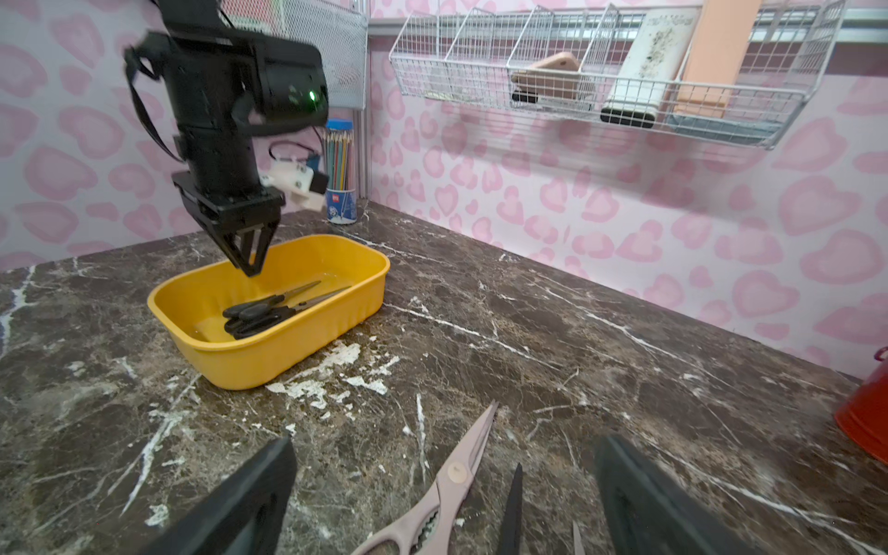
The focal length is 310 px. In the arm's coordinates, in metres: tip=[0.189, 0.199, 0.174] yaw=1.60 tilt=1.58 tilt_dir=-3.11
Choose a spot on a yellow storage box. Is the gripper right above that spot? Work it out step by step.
Yellow storage box: at (268, 355)
Spot straight below the gripper: below the picture
Error right in the picture: about -0.158 m
Error up in the picture: about 0.175 m
Picture right, in the arm's axes = (cos(yaw), sin(yaw)) = (cos(1.60), sin(1.60)) = (-0.029, 1.000)
Picture up, in the arm's axes = (-sin(yaw), cos(yaw)) = (-1.000, -0.029)
Move = error right * picture right + error up * picture up = -0.158 * (-0.029, 1.000) + 0.175 * (-1.000, -0.029) = (-0.170, -0.163) m
Goal = tip + move = (0.189, 0.199) + (-0.170, -0.163) = (0.019, 0.036) m
Distance to move = sqrt((-0.170)^2 + (-0.163)^2) = 0.236 m
Lined up (within 0.02 m)? 0.236 >= 0.02, so no
